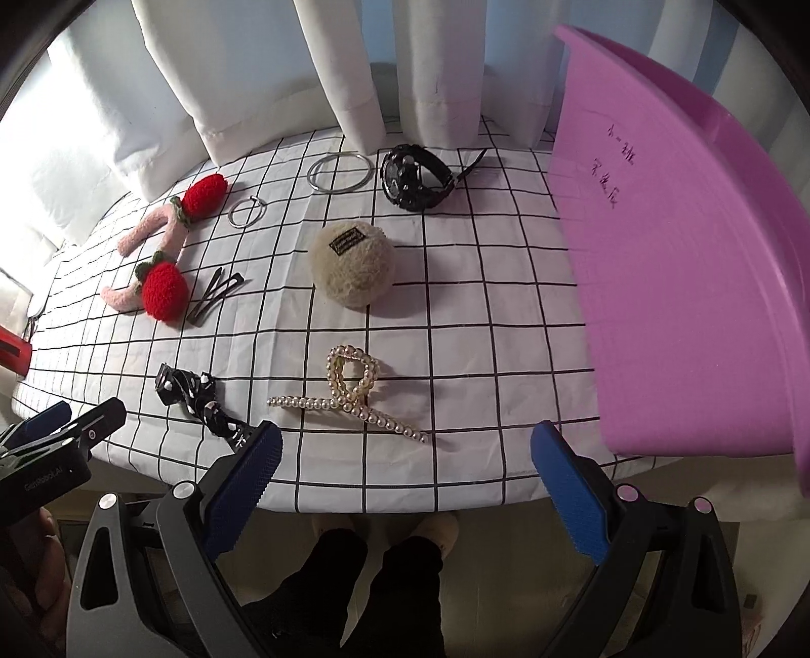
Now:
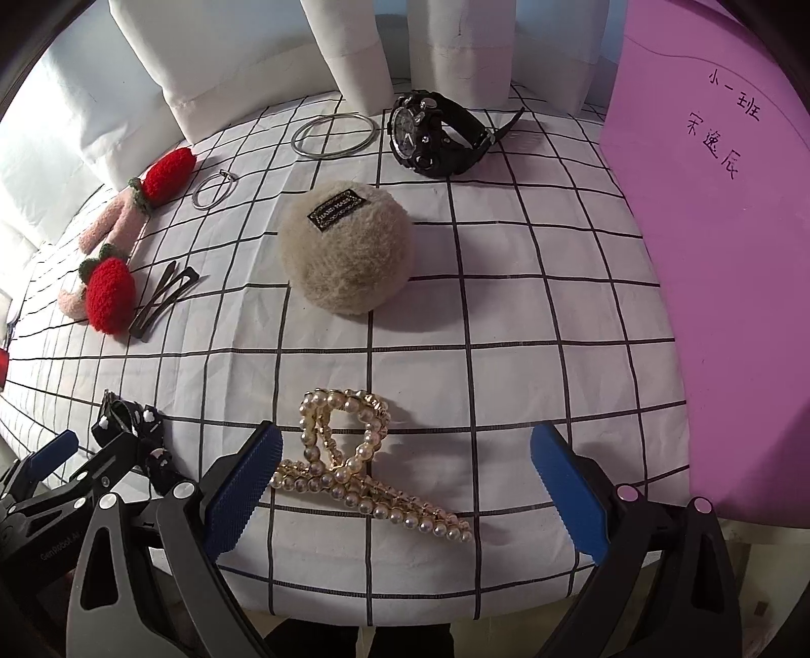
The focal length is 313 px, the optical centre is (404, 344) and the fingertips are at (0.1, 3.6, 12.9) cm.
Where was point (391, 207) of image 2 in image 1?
[381, 240]
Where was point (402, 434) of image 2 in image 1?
[387, 380]
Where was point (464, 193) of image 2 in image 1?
[434, 223]
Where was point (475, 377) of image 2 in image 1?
[433, 346]
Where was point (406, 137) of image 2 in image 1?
[393, 182]
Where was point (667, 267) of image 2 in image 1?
[583, 273]
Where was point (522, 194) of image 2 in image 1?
[476, 222]
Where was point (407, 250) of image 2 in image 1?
[391, 267]
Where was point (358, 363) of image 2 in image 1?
[360, 337]
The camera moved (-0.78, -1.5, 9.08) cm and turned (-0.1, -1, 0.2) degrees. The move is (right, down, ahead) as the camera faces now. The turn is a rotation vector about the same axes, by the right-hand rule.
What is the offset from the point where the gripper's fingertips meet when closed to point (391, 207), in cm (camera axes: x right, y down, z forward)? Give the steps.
Same point in image 1: (381, 240)
Lens distortion: small
Without the rotation = (381, 240) rotated by (0.1, 1, -0.2) degrees = (386, 240)
Disparity in y = 240 - 207 = 33 px
Pixels from centre = 240 - 344 = -104 px
Depth = (focal length * move down - pixels from centre * move ahead) / disparity = (313 * (-1.5) - (-104) * 9.08) / 33 = (-469.5 - (-944.32)) / 33 = 474.82 / 33 = 14.4 cm
Right of the camera: about -0.7 cm
Down from the camera: about -6.8 cm
From the fingertips = (right, down, depth) - fingertips = (-0.7, -6.8, 14.4) - (0.1, 3.6, 12.9) = (-0.8, -10.4, 1.5) cm
Between the fingers? no
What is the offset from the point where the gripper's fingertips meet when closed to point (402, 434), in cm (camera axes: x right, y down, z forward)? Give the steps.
Same point in image 1: (387, 380)
Lens distortion: small
Without the rotation = (387, 380) rotated by (0.1, 1, -0.2) degrees = (393, 379)
Disparity in y = 379 - 434 = -55 px
Pixels from centre = 379 - 344 = 35 px
Depth = (focal length * move down - pixels from centre * move ahead) / disparity = (313 * (-1.5) - 35 * 9.08) / (-55) = (-469.5 - 317.8) / (-55) = -787.3 / (-55) = 14.3 cm
Right of the camera: about -0.1 cm
Down from the camera: about 4.3 cm
From the fingertips = (right, down, depth) - fingertips = (-0.1, 4.3, 14.3) - (0.1, 3.6, 12.9) = (-0.2, 0.7, 1.4) cm
Between the fingers? maybe
